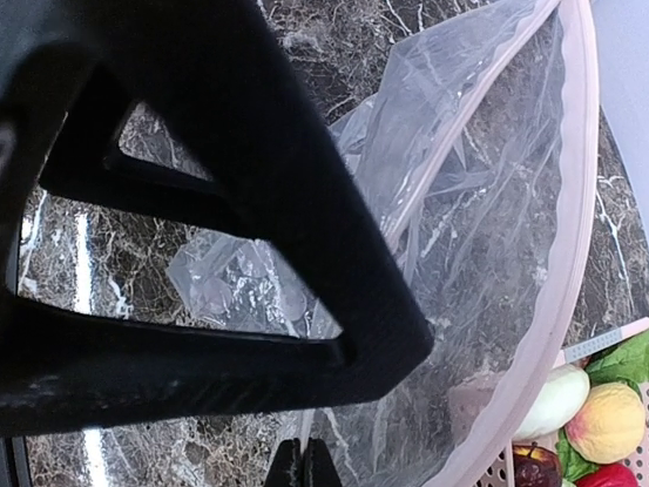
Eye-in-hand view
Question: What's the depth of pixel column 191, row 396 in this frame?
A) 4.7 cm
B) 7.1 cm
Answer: A

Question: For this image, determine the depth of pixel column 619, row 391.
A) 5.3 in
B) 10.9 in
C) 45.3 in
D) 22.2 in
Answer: B

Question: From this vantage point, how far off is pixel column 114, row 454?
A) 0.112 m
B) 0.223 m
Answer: B

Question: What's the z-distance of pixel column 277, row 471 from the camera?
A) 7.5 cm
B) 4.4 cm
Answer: A

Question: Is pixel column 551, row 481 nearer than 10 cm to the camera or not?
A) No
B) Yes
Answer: A

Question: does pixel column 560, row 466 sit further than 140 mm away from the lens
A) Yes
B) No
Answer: A

